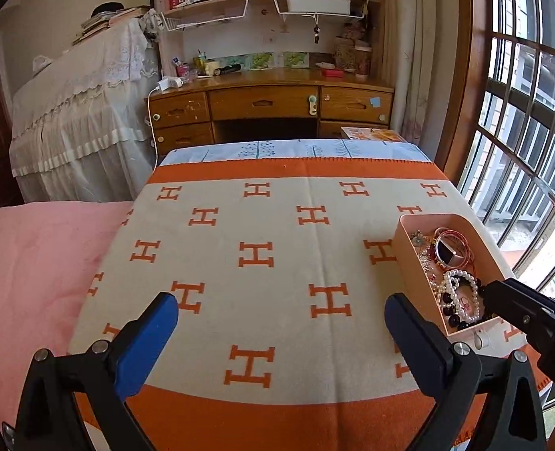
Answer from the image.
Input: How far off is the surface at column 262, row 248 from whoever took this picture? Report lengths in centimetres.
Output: 33.5 centimetres
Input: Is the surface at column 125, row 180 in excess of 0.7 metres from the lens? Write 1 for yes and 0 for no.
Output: 1
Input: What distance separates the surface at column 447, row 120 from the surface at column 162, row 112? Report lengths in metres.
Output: 1.267 metres
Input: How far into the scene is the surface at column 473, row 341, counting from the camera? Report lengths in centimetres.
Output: 19.6 centimetres
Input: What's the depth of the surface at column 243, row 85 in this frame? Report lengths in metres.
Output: 0.944 metres
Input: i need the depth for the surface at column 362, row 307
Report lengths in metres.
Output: 0.260 metres
